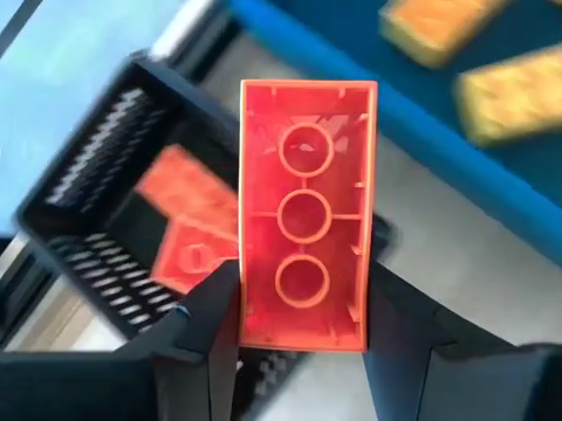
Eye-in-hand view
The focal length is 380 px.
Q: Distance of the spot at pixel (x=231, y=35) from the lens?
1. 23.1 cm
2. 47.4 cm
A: 1.
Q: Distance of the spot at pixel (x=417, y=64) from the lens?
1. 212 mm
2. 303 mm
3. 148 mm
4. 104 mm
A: 1.
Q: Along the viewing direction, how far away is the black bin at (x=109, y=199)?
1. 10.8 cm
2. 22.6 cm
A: 2.
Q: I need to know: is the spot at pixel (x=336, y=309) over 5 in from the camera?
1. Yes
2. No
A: 2.
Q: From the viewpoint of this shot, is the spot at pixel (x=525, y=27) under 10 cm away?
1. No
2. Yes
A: 1.
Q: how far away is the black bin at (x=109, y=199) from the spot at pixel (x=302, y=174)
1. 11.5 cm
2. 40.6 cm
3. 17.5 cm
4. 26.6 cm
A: 3.
